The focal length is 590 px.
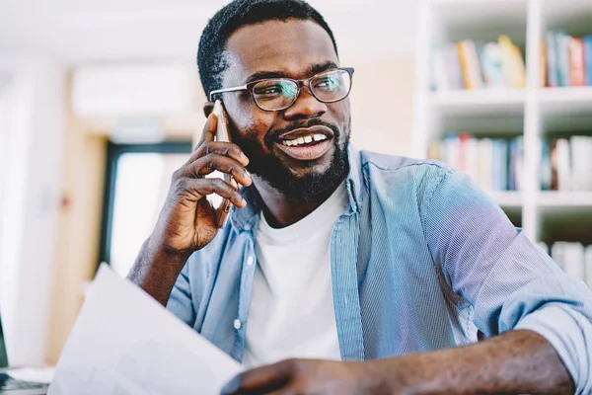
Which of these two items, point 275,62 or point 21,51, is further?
point 21,51

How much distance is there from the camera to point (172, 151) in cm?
465

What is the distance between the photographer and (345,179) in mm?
1213

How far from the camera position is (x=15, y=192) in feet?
13.5

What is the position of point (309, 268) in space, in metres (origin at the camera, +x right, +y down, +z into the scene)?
(0.03, 0.14, 1.18)

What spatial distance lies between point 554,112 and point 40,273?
3521 mm

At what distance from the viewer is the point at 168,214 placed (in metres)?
1.11

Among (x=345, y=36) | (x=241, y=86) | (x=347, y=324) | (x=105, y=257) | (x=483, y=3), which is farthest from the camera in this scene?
(x=105, y=257)

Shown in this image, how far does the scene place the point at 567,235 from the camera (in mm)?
2520

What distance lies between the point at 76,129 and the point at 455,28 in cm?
308

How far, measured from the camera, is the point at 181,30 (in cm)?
382

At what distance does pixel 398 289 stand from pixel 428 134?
1.52 meters

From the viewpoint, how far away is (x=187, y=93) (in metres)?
4.08

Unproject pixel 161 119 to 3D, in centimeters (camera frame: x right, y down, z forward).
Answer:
(-97, -56, 428)

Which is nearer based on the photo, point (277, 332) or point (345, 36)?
point (277, 332)

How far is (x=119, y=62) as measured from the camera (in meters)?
4.31

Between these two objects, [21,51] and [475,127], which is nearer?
[475,127]

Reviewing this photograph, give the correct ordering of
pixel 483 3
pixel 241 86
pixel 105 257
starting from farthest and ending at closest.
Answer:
1. pixel 105 257
2. pixel 483 3
3. pixel 241 86

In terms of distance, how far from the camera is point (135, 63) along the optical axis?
14.0 ft

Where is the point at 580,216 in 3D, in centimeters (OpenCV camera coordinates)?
(114, 8, 237)

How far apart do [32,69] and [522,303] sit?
425 centimetres

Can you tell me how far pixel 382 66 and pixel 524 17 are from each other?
1.56 meters

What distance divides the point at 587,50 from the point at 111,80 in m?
3.12
